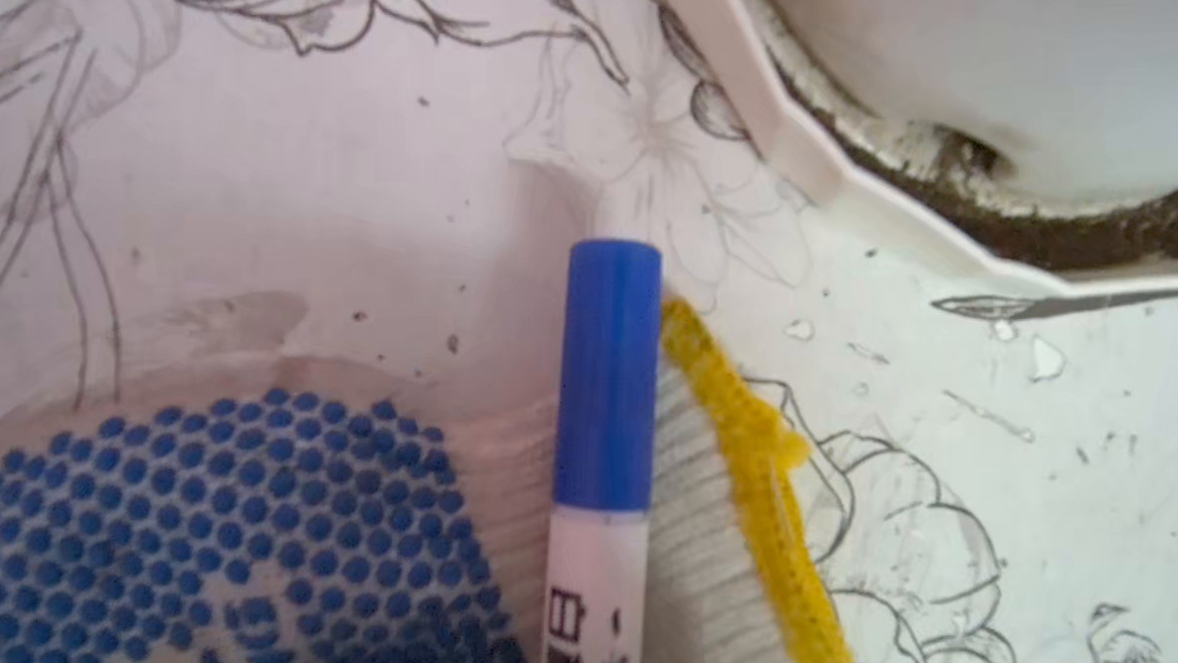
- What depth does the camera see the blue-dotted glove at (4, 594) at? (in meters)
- 0.090 m
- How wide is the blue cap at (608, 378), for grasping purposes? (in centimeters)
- 1.3 cm
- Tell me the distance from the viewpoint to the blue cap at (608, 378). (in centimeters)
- 9.1 cm
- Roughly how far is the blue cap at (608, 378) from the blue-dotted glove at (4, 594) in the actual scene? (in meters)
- 0.086 m
